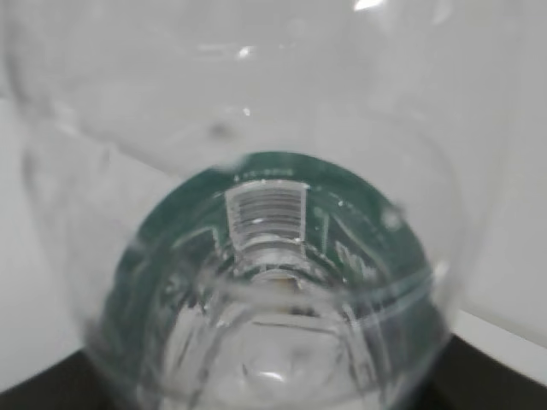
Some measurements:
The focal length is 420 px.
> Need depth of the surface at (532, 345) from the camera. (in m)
0.470 metres
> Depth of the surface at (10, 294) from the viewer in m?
0.412 metres
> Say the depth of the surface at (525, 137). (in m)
0.393 metres
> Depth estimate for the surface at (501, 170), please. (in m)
0.419 metres
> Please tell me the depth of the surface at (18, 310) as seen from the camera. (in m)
0.401 metres
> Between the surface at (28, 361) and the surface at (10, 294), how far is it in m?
0.079 metres
